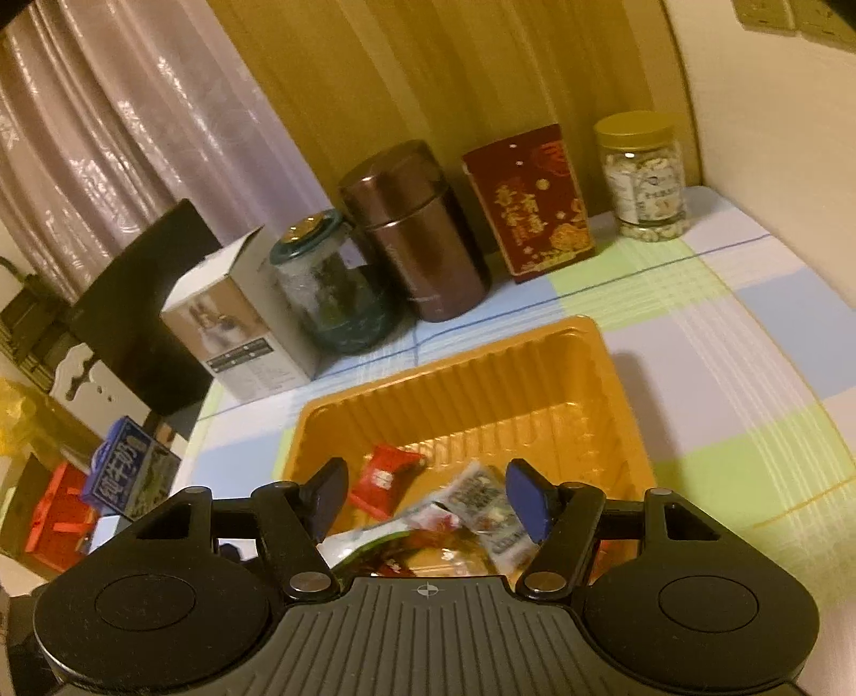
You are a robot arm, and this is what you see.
Input: To approach the red candy wrapper seen at column 379, row 491 from the side facing the jar seen at column 640, row 151, do I come in from the left or right, in the camera view?
[1] right
[2] left
Output: [1]
Input: Looking from the bottom of the picture upward, is the jar seen at column 640, row 151 seen earlier than the red candy wrapper seen at column 379, row 491?
[1] no
[2] yes
Output: [1]
Input: Is the jar seen at column 640, row 151's pixel column index in the image higher than the red candy wrapper seen at column 379, row 491's?
[1] no
[2] yes
Output: [2]
